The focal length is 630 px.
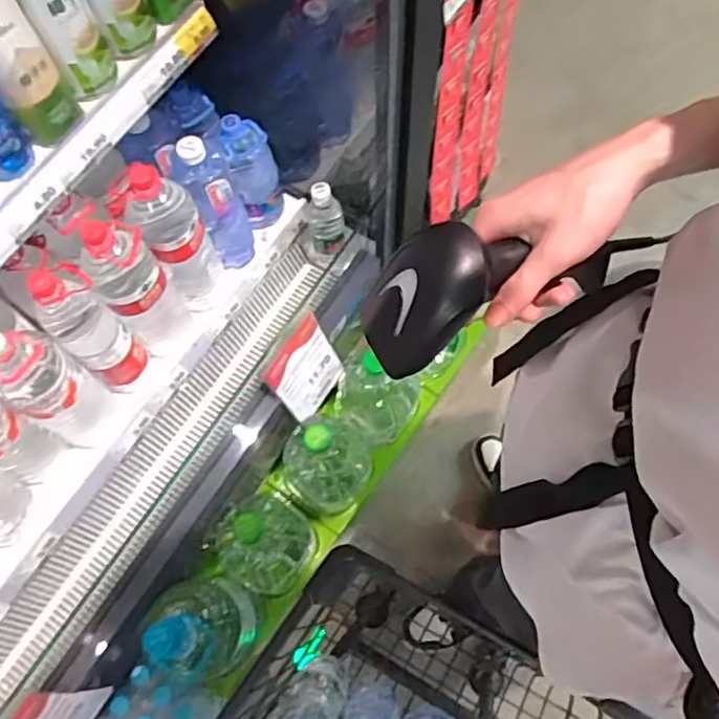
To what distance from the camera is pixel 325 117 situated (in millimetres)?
1192

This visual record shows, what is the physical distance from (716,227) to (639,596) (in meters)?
0.23

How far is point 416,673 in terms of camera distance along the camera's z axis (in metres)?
0.86

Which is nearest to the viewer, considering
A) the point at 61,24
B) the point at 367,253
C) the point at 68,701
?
the point at 61,24

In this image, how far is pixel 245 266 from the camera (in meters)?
1.14

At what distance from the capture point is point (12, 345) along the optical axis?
0.78 meters

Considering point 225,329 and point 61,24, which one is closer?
point 61,24

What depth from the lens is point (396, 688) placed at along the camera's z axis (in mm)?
853

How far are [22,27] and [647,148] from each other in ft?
2.11

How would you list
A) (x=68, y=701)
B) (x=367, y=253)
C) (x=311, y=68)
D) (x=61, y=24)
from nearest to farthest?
(x=61, y=24) → (x=68, y=701) → (x=311, y=68) → (x=367, y=253)

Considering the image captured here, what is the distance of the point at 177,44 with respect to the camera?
86.0 cm

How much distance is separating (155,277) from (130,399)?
26.2 centimetres

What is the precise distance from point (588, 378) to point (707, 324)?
0.16 meters

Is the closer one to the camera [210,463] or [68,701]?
[68,701]

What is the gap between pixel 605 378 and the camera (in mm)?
465

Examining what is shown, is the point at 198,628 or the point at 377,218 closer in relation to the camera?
the point at 198,628

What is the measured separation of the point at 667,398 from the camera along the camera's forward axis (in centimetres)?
35.0

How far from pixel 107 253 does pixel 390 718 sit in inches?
28.42

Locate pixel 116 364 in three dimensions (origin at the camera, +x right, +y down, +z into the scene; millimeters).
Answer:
(-369, 7, 965)

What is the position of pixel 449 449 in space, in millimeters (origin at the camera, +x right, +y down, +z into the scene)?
(196, 196, 1388)

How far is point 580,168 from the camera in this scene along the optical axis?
373mm

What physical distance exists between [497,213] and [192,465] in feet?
2.75

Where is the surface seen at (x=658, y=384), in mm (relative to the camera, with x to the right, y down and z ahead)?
(170, 14, 361)
